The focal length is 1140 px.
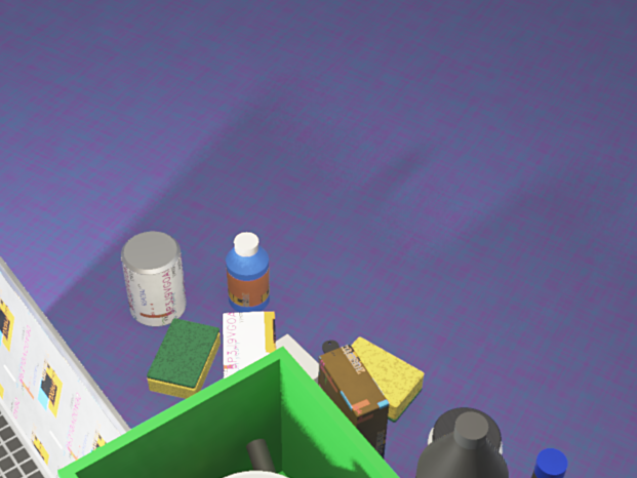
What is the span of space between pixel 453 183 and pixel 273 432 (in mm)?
572

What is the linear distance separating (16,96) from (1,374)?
59.1cm

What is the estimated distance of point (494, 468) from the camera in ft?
3.44

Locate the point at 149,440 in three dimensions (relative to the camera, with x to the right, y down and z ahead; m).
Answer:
(-0.167, 0.199, 1.133)

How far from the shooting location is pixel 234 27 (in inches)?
76.71

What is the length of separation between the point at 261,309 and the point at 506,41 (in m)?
0.72

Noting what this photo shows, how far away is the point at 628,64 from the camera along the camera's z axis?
1.90 m

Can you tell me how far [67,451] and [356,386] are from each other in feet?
1.10

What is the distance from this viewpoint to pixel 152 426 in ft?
3.70

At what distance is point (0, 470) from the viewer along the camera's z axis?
1331mm

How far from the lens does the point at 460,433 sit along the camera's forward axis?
3.332 ft

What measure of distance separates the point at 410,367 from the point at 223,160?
1.604ft

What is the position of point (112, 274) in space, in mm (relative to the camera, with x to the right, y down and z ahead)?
(-280, 48, 1558)

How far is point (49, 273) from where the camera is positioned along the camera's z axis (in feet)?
5.11

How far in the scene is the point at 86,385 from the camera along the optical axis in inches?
47.53

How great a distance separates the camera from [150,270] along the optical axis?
4.647 ft

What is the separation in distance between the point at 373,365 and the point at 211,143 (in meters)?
0.51

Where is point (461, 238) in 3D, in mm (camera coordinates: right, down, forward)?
(203, -1, 1612)
